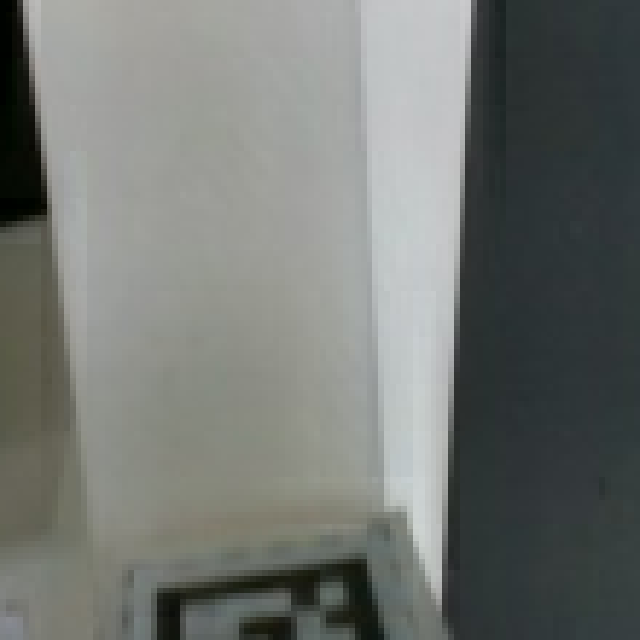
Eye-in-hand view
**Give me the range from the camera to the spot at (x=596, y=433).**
~21.0 centimetres.

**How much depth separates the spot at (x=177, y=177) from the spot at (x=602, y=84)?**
~11.3 centimetres.

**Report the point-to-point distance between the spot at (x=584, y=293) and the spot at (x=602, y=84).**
~2.5 centimetres.

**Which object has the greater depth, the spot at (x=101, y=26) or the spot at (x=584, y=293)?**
The spot at (x=584, y=293).

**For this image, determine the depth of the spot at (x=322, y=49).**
~8.6 centimetres.

